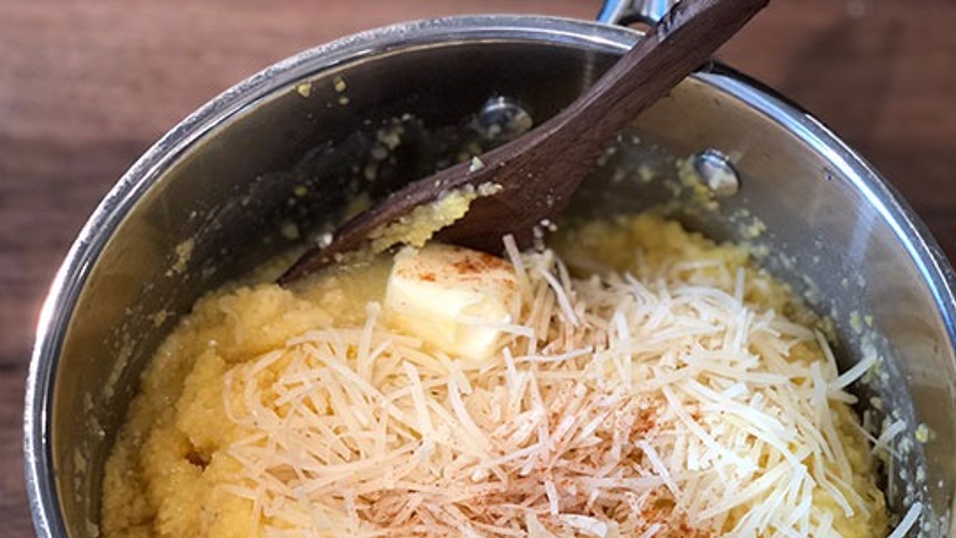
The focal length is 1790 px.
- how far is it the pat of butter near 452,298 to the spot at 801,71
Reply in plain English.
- Straight line: 13.7 cm.
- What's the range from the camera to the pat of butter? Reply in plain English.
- Depth: 37.5 cm.
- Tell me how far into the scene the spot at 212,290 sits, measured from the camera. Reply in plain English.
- Roughly 39.8 cm.
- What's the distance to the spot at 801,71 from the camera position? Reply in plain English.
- Its depth is about 46.1 cm.
